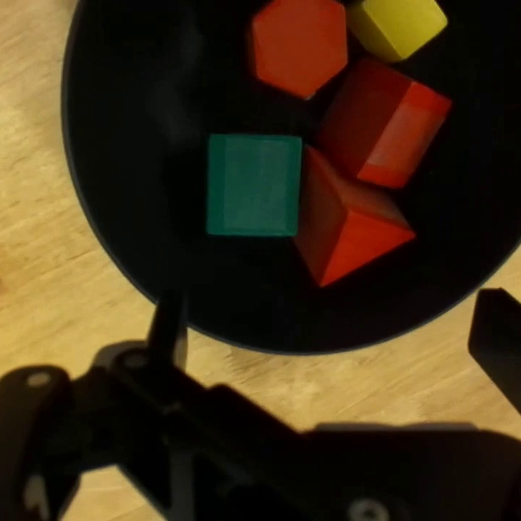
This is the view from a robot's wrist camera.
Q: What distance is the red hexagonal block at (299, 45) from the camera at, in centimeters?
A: 19.4 cm
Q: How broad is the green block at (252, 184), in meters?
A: 0.038 m
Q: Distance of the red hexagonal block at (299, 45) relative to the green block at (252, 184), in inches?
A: 2.1 in
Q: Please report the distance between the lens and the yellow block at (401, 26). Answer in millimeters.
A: 199 mm
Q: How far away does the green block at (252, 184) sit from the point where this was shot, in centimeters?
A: 21.1 cm
